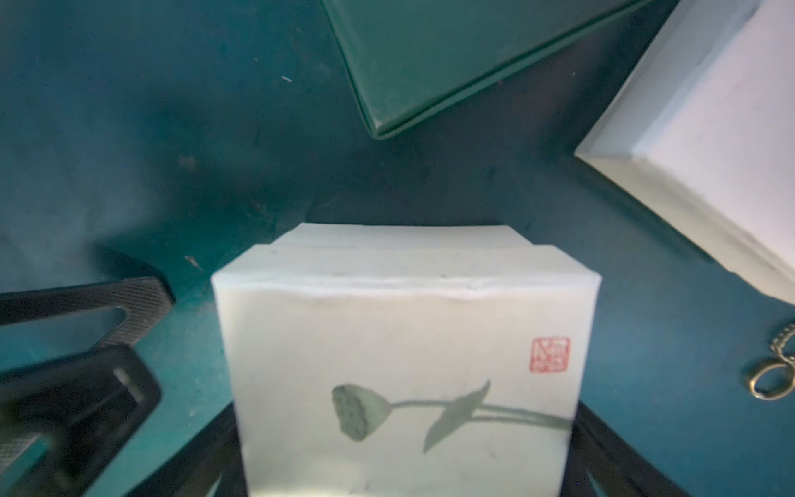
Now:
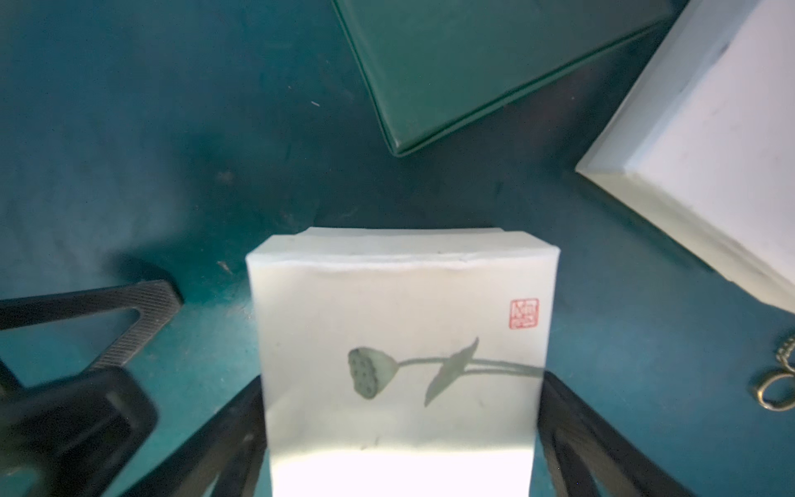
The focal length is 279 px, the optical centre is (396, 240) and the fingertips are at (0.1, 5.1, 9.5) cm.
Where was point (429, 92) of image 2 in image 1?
[411, 62]
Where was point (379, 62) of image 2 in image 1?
[349, 26]
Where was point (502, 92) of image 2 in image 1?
[496, 64]
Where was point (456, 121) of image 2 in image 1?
[444, 98]
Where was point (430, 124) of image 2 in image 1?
[414, 102]
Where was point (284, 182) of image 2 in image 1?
[255, 169]
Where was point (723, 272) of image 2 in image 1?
[725, 262]
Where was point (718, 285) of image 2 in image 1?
[718, 276]
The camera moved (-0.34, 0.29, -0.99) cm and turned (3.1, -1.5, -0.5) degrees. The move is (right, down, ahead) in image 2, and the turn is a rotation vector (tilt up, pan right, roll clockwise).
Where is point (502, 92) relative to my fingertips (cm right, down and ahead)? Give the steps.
In image 1: (496, 64)
Lens distortion: small
Corrected for the turn = (496, 64) rotated by (-3.1, 1.5, 0.5) degrees = (502, 84)
Disparity in y = 84 - 92 = -8 px, too small to triangulate
Estimated depth ≈ 8.2 cm
Right of the camera ≈ 3.1 cm
Down from the camera ≈ -4.0 cm
From the fingertips = (right, down, depth) - fingertips = (3.1, -4.0, 8.2) - (0.1, 5.1, 9.5) = (3.0, -9.1, -1.3) cm
If I closed now, would that point be between the fingertips? no
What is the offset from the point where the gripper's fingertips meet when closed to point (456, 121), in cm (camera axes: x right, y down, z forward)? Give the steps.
In image 1: (444, 98)
Lens distortion: small
Corrected for the turn = (444, 98) rotated by (-3.1, 1.5, 0.5) degrees = (451, 116)
Disparity in x = 451 - 456 = -5 px, too small to triangulate
Estimated depth ≈ 8.4 cm
Right of the camera ≈ 1.8 cm
Down from the camera ≈ -3.3 cm
From the fingertips = (right, down, depth) - fingertips = (1.8, -3.3, 8.4) - (0.1, 5.1, 9.5) = (1.7, -8.4, -1.1) cm
If I closed now, would that point be between the fingertips? no
